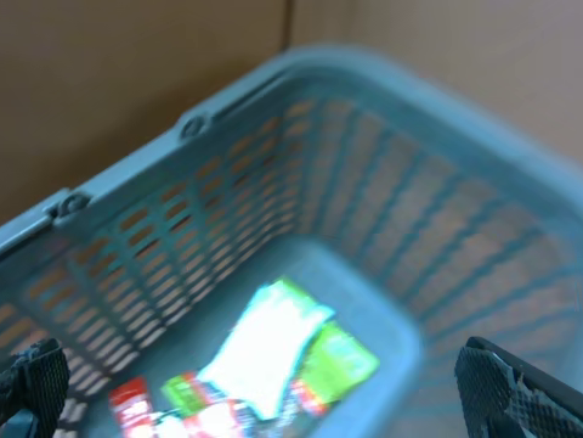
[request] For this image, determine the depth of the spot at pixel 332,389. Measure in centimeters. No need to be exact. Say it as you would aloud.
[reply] forty-three centimetres
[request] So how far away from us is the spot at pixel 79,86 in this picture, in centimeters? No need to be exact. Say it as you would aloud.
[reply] thirty centimetres
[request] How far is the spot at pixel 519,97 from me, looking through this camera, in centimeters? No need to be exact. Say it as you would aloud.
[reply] forty centimetres
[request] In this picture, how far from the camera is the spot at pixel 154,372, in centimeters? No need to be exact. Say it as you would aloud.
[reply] forty-two centimetres
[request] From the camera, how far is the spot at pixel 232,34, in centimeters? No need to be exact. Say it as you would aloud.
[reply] thirty-nine centimetres
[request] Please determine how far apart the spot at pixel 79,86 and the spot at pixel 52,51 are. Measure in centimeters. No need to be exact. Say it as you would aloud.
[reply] four centimetres
